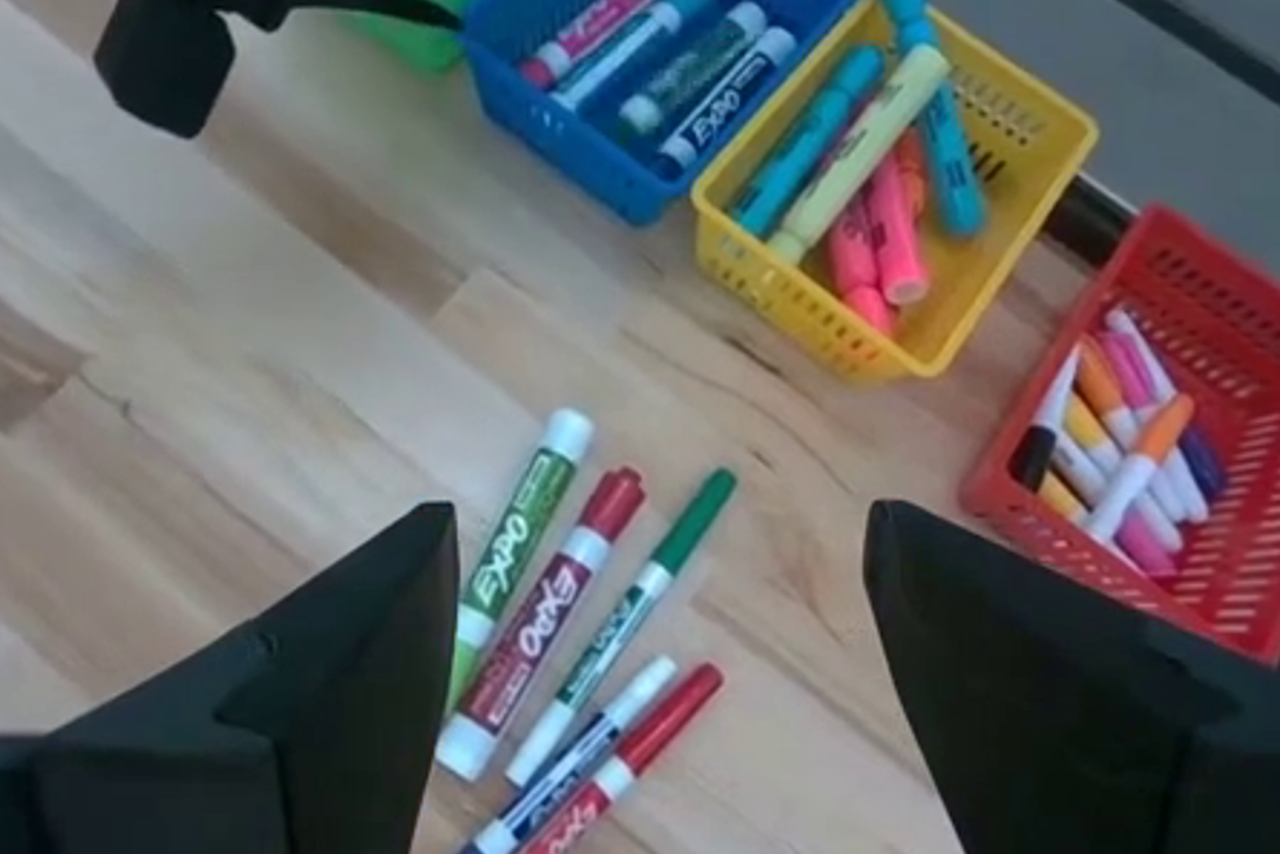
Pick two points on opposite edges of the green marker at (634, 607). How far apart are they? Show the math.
Actual size ≈ 13.7 cm
Opposite edges: (512, 782), (730, 471)
Size in the image = √((730 - 512)² + (782 - 471)²) = 380 px
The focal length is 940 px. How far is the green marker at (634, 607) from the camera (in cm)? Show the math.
Depth = focal length · actual size / size in the image = 940 · 13.7 / 380 = 33.9 cm
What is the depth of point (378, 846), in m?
0.08
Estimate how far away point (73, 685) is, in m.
0.31
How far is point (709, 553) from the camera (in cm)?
35.9
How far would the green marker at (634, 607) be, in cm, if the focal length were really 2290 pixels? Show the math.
Depth = focal length · actual size / size in the image = 2290 · 13.7 / 380 = 82.6 cm
